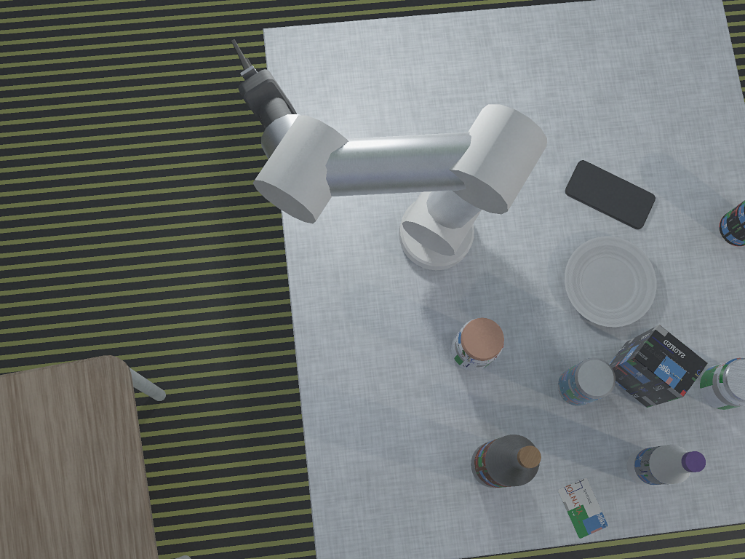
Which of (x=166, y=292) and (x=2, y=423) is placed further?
(x=166, y=292)

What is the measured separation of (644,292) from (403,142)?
64.1 centimetres

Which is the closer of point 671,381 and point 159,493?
point 671,381

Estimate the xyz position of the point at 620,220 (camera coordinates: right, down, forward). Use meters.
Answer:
(0.443, -0.106, 1.700)

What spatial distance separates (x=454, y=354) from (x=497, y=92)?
500mm

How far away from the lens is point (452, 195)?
1.363m

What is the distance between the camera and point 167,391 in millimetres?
2223

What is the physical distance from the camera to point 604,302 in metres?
1.668

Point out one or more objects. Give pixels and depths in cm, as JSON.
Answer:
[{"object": "phone", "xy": [610, 194], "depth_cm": 170.9}, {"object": "box", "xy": [656, 367], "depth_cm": 147.5}]

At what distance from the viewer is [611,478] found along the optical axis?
1.604 metres

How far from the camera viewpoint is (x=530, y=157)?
1.232m

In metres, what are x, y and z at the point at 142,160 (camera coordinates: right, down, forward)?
(-0.565, -0.293, 2.347)

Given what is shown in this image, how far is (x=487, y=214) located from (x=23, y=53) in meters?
1.364

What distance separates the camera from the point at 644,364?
147.5 centimetres

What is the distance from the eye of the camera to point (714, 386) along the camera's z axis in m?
1.581

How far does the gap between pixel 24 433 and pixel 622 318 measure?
1.092 m

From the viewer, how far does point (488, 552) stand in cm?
156.8

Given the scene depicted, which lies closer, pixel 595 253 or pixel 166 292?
pixel 595 253
